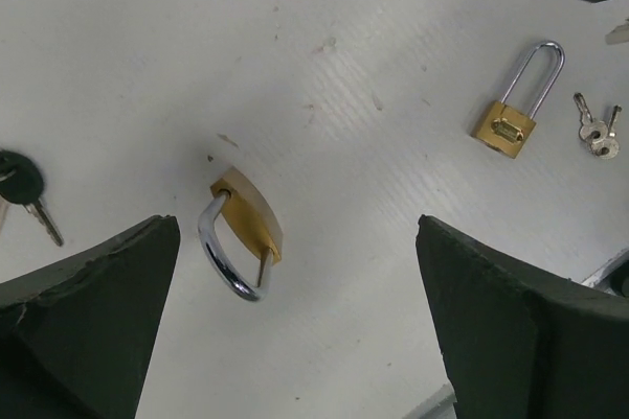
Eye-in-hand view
Input: In gripper-forward terms, how far away is the padlock @ <504, 129> from the tips, in cm?
Output: 10.1 cm
Input: The padlock @ <504, 129> right of the gripper? Return a boolean.
Output: True
Input: How much do the fingers need to go left or right to get in line with the black-headed key @ <20, 186>, in cm?
Output: Left by 17.3 cm
